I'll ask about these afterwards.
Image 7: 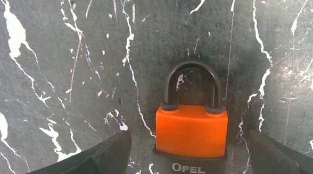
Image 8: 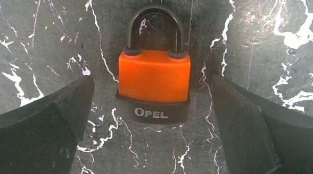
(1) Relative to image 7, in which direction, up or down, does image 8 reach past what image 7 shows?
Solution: Down
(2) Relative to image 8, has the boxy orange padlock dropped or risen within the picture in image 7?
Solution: Dropped
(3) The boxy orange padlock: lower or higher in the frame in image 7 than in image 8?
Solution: Lower
